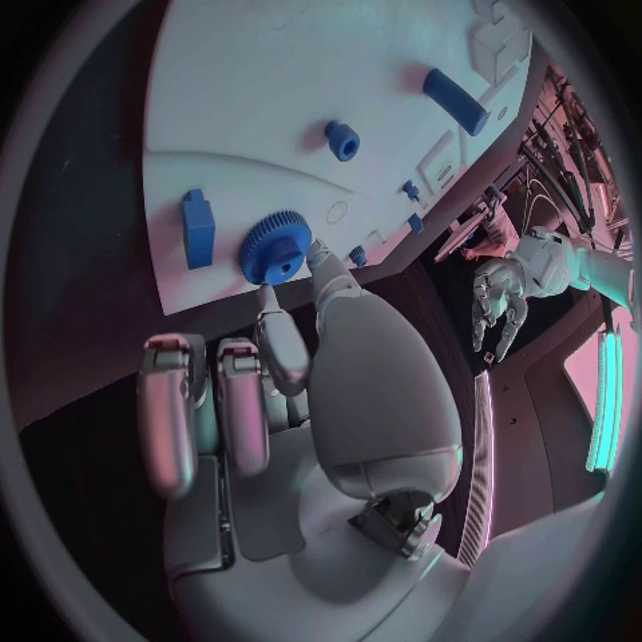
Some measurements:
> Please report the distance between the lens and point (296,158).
85 mm
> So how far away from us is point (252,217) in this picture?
105 mm
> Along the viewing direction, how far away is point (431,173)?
161 mm
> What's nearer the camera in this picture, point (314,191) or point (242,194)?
point (242,194)
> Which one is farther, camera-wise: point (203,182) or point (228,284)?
point (228,284)
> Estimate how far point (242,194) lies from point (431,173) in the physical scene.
211 mm
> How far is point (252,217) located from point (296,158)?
41 mm
